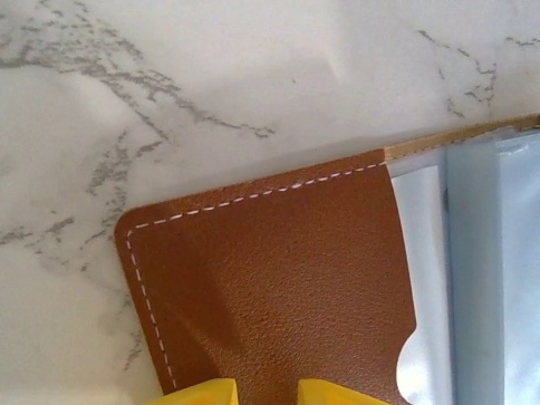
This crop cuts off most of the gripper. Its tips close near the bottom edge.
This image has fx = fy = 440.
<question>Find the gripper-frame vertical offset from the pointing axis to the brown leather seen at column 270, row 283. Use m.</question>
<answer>up: 0.025</answer>
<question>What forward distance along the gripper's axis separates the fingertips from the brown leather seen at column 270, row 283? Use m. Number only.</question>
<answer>0.009</answer>
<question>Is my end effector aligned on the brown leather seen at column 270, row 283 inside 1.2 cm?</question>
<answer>Nope</answer>
